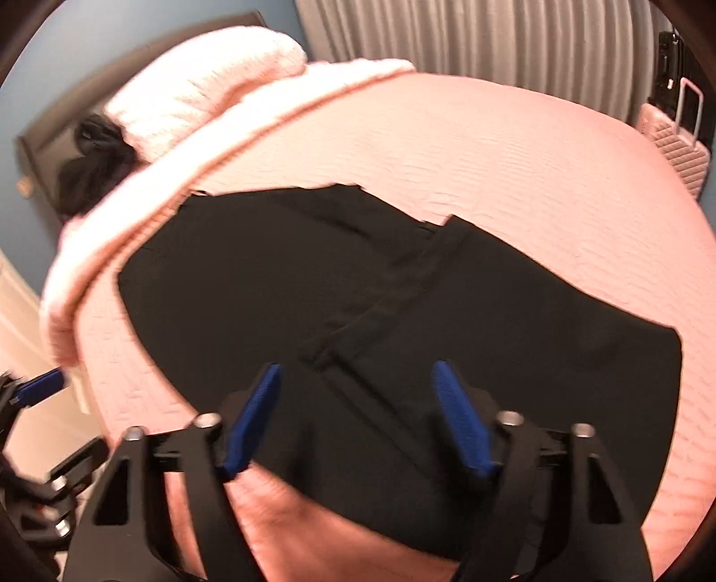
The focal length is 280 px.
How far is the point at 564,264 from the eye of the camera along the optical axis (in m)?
0.212

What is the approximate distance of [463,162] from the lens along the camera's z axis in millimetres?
341

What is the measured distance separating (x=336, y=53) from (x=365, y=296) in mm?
2099

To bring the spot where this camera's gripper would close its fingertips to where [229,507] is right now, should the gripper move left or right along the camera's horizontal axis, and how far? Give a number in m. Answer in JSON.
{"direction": "left", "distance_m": 0.030}

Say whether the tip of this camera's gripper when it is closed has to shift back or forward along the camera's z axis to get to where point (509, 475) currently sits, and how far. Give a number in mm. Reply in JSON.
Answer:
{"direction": "back", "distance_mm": 81}

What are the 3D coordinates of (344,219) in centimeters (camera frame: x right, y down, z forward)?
(-1.1, -7.2, 27.3)

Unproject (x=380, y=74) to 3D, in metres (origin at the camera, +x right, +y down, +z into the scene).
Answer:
(0.093, -0.818, 0.809)

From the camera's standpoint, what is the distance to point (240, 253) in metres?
0.276

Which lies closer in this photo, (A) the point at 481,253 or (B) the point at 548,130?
(A) the point at 481,253

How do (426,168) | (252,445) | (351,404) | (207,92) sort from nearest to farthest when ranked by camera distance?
1. (252,445)
2. (351,404)
3. (426,168)
4. (207,92)

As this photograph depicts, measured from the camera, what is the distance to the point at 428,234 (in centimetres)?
24.5

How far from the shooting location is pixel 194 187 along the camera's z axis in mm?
436

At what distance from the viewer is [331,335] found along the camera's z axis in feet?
0.666

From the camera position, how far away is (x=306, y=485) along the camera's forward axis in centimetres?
14.0

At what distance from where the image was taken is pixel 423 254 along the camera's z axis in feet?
0.765

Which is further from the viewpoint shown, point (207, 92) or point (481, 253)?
point (207, 92)

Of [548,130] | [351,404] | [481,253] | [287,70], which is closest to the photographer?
[351,404]

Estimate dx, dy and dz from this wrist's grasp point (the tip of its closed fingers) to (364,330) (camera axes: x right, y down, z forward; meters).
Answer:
(0.005, -0.007, 0.072)

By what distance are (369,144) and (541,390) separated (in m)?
0.417

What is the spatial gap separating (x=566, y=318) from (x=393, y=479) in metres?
0.177

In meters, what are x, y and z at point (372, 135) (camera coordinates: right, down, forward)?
(0.030, -0.274, 0.434)

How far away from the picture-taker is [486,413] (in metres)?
0.077

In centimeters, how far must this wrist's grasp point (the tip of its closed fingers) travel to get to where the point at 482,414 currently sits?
6.6

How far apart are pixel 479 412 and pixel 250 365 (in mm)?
171

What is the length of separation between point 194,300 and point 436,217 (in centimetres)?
26.7

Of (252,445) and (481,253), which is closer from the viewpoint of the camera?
(252,445)

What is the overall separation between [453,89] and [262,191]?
0.716m
